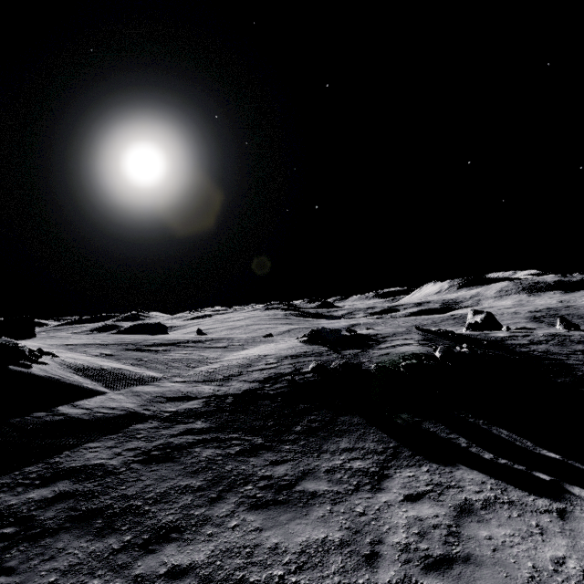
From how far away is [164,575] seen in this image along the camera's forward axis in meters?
5.79

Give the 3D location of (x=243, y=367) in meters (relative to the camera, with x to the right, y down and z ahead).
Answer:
(-3.28, 5.06, 19.64)

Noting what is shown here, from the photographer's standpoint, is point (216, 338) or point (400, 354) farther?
point (216, 338)

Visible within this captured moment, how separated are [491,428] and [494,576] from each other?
641 centimetres

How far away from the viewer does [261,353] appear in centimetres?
2241

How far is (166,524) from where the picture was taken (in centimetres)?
700

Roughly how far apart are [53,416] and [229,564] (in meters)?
9.80

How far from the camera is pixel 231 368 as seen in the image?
19.6 m

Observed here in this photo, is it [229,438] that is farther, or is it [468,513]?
[229,438]

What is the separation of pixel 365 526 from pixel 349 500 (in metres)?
0.89

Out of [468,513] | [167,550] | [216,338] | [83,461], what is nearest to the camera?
[167,550]

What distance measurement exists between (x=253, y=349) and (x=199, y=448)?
49.3 feet

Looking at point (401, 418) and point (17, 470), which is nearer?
point (17, 470)

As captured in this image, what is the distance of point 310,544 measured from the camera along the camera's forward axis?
643cm

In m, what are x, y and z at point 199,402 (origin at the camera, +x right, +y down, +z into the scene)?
(-4.57, 5.47, 14.40)

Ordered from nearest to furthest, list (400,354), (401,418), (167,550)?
1. (167,550)
2. (401,418)
3. (400,354)

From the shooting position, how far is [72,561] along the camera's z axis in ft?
19.6

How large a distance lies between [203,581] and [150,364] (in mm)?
17336

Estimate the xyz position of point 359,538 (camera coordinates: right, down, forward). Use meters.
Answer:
(1.50, 5.53, 6.54)

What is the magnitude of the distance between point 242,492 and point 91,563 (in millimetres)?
3493

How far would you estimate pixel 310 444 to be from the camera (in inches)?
418

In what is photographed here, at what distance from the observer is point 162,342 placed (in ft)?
98.6

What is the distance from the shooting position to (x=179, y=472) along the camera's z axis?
8.90m
